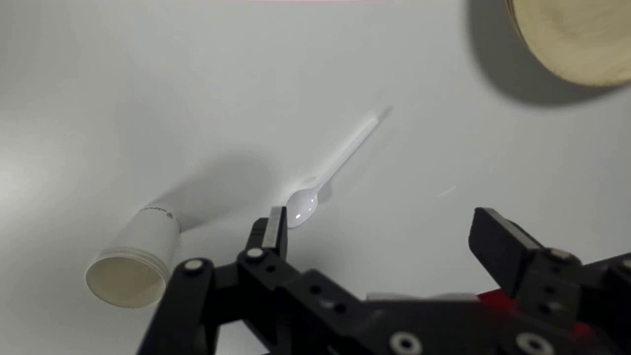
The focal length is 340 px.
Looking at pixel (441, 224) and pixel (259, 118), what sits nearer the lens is pixel (259, 118).
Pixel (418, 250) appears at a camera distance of 481 millimeters.
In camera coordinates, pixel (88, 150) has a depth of 372 millimeters.
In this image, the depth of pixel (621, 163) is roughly 426 millimeters.
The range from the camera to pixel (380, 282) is 510 millimeters.
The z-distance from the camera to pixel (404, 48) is 336 millimeters.
